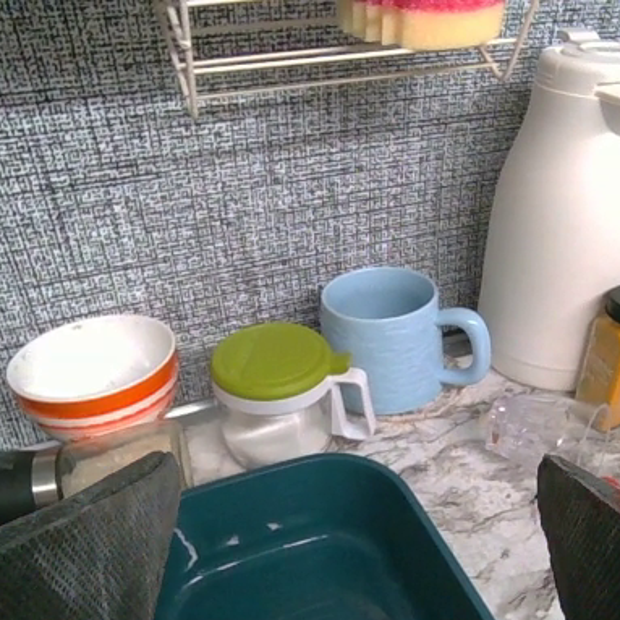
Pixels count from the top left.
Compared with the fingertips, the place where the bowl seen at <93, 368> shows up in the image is higher.
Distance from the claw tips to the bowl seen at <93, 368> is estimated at 39.5 cm.
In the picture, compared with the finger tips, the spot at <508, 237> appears higher.
